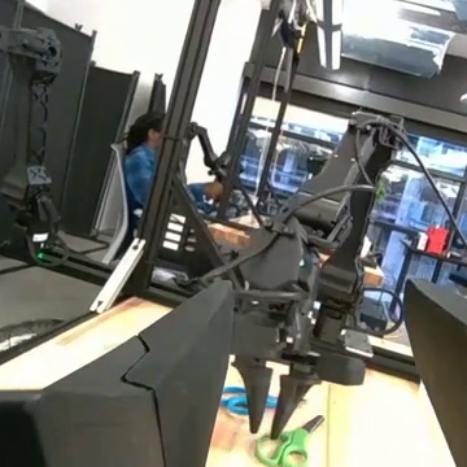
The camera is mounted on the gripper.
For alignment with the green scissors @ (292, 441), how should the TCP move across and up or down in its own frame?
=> Left: 0.8 centimetres, then down: 32.7 centimetres.
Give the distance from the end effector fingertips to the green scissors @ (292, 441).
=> 41.6 centimetres.
